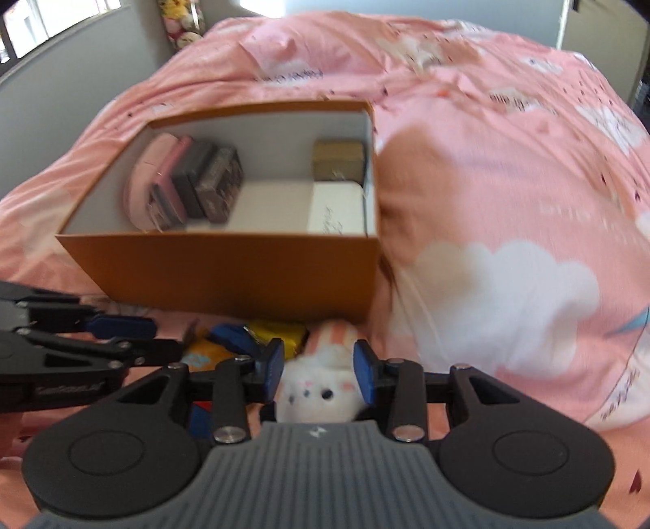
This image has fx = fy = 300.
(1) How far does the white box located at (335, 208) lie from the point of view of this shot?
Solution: ~31.8 cm
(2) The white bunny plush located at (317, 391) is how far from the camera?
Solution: ~18.0 cm
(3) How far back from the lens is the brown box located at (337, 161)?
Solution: ~32.4 cm
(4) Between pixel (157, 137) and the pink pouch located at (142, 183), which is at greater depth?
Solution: pixel (157, 137)
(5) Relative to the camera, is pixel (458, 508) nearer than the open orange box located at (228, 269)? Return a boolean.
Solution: true
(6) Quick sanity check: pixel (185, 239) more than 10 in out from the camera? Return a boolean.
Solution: false
